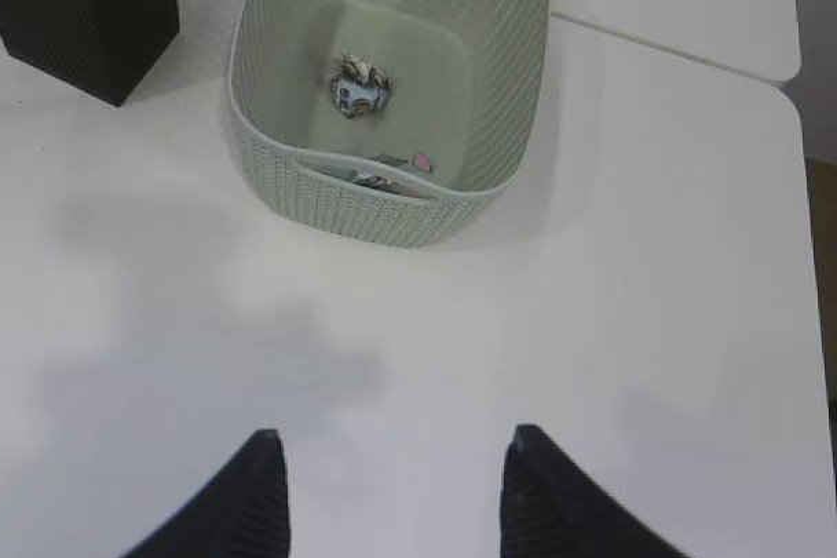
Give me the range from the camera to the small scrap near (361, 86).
Looking through the camera, the small scrap near (361, 86) is about 422 millimetres away.
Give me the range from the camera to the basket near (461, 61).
Looking through the camera, the basket near (461, 61) is about 462 millimetres away.
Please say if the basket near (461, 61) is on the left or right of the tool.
Relative to my fingers, the basket near (461, 61) is on my right.
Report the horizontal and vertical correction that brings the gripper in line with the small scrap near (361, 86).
To aim the arm at the small scrap near (361, 86), jog it 13 millimetres to the left and 23 millimetres up.
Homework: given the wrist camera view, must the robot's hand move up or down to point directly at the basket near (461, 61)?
For the fingers to point right at the basket near (461, 61), the wrist-cam view says move up.
